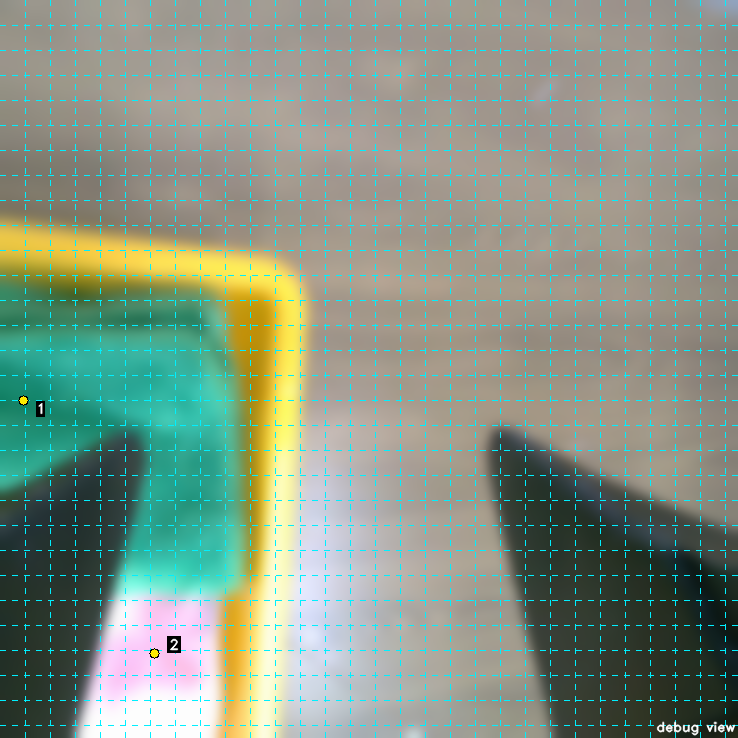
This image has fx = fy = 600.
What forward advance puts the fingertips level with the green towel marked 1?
4.2 centimeters
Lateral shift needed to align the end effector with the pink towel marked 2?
Left: 6.3 centimeters
